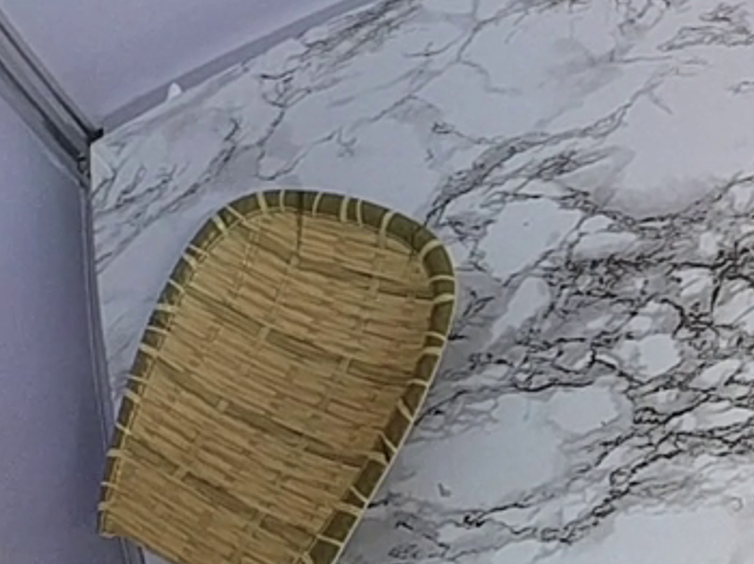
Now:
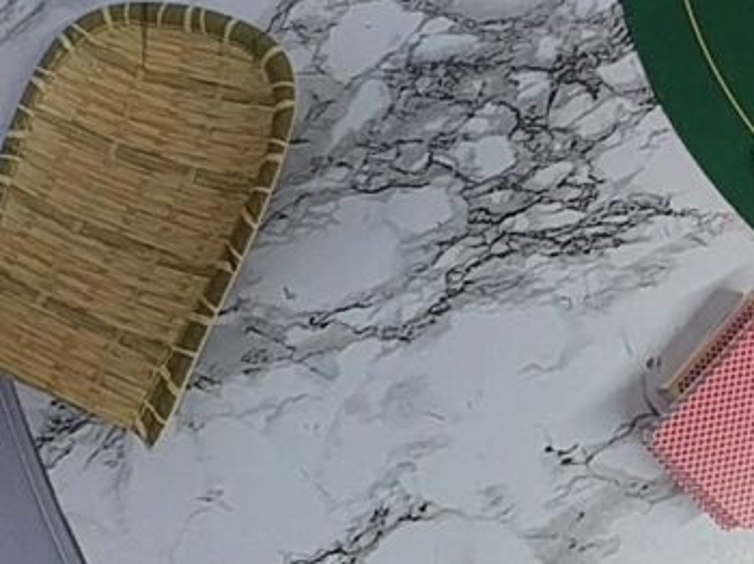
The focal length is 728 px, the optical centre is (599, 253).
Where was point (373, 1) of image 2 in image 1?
[530, 199]
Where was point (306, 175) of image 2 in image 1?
[464, 371]
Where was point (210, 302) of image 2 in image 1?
[360, 492]
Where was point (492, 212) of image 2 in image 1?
[658, 411]
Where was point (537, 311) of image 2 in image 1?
[706, 512]
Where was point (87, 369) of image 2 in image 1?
[223, 548]
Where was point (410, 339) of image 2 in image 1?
[571, 540]
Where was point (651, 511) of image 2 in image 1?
out of view
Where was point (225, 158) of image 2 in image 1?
[379, 350]
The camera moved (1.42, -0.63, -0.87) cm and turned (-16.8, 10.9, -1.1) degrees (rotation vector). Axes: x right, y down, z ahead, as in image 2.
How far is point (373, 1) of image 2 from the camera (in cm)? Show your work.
Match in image 1: (530, 199)
Lens distortion: too large to triangulate
Depth ≈ 37.1 cm
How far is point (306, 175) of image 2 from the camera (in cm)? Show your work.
Match in image 1: (464, 371)
Lens distortion: too large to triangulate
Depth ≈ 34.6 cm
